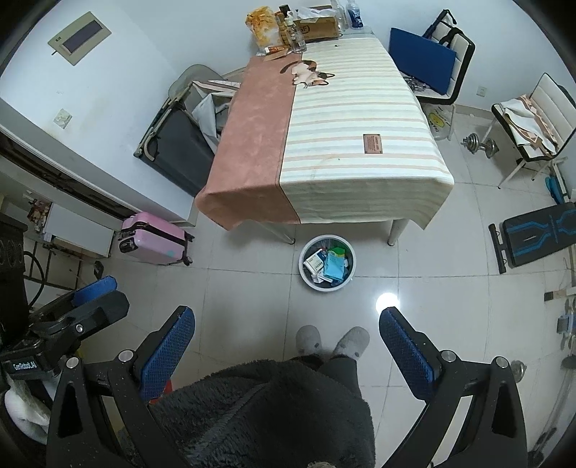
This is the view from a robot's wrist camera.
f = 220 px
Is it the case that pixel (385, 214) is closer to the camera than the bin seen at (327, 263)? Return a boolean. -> True
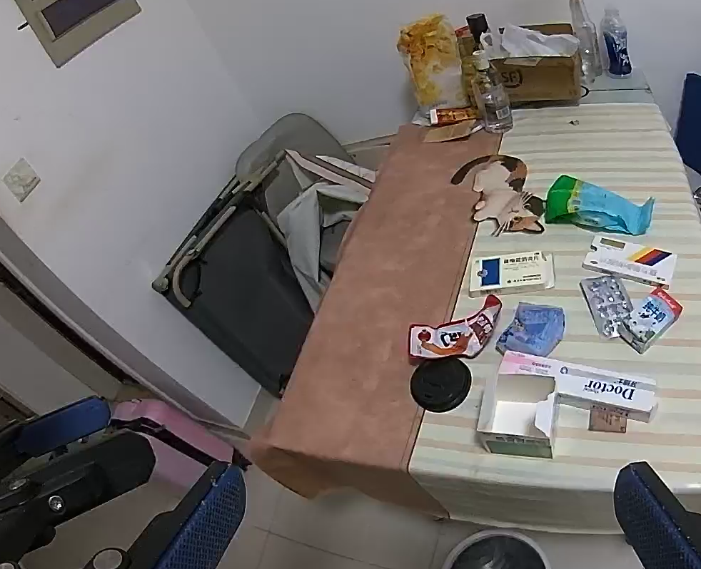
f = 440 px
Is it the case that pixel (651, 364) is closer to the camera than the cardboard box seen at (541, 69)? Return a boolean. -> True
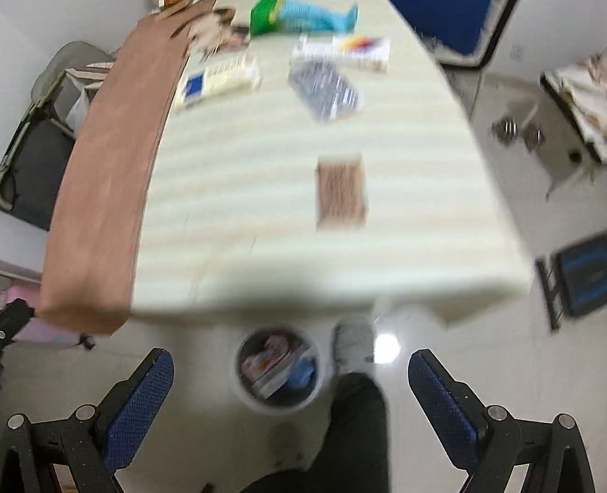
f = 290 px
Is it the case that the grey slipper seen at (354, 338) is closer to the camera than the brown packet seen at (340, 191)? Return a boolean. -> False
